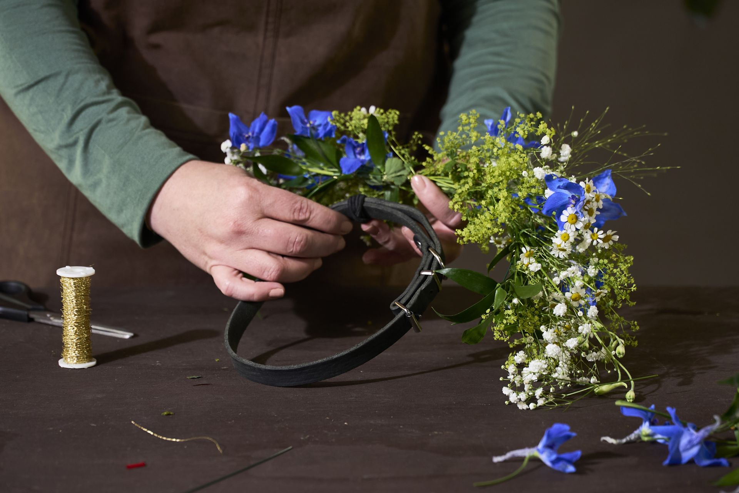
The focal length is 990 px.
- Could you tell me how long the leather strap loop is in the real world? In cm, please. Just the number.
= 19.1
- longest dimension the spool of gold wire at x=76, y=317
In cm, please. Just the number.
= 8.4
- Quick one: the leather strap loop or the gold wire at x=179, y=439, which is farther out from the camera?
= leather strap loop
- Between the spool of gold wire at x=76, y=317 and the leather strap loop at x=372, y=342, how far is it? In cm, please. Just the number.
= 25.2
